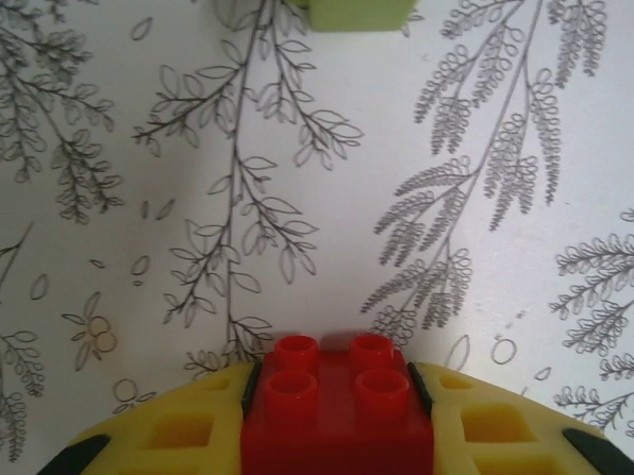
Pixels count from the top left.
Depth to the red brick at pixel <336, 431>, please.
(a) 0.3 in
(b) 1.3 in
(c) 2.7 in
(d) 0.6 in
(c)
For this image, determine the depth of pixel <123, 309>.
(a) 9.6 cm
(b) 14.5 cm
(a)
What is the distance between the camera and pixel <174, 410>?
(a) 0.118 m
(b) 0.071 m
(b)
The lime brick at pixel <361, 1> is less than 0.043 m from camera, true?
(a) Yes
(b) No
(b)
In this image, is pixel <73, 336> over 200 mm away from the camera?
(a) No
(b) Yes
(a)
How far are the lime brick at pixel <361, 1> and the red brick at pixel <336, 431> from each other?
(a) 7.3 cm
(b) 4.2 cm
(a)
